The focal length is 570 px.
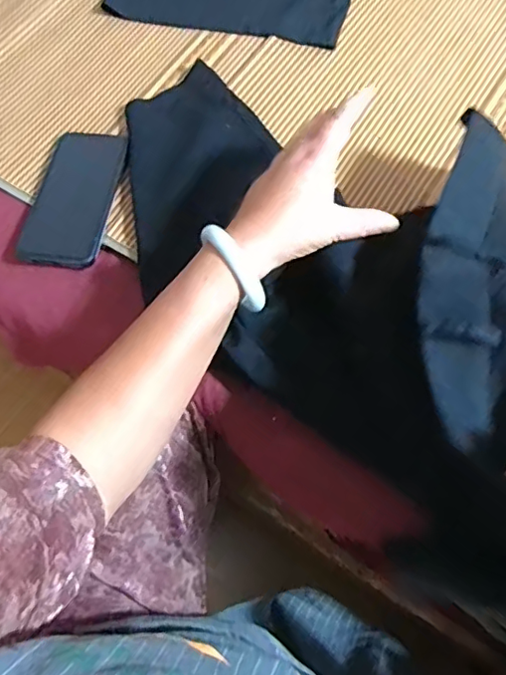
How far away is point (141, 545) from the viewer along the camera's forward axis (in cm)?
46.7

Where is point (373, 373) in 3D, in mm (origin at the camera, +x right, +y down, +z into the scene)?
(100, 30, 472)

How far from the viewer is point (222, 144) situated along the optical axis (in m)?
0.58

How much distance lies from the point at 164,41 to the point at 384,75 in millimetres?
258

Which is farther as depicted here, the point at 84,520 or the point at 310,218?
the point at 310,218

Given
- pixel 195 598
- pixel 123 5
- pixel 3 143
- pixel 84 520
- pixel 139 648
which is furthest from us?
pixel 123 5

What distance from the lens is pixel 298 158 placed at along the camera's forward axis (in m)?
0.42

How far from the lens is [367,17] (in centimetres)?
66.4

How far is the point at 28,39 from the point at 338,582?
32.61 inches

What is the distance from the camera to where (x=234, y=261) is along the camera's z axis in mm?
416

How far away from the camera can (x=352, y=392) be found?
0.48m

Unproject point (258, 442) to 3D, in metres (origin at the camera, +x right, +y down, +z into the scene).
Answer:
(0.005, 0.093, 0.501)

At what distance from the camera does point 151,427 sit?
42.0 centimetres

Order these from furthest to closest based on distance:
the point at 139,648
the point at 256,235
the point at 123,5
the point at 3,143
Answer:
the point at 123,5 → the point at 3,143 → the point at 256,235 → the point at 139,648

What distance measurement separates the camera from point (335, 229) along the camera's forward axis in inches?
17.15

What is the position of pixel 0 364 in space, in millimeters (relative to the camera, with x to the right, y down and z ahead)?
(-459, 50, 1033)

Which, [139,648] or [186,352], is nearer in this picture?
[139,648]

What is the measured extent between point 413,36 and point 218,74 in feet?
0.76

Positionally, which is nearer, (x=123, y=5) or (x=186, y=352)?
(x=186, y=352)

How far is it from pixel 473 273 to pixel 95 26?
558mm

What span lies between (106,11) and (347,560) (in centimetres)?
69.1

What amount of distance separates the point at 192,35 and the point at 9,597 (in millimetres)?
616

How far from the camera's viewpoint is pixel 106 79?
650 millimetres
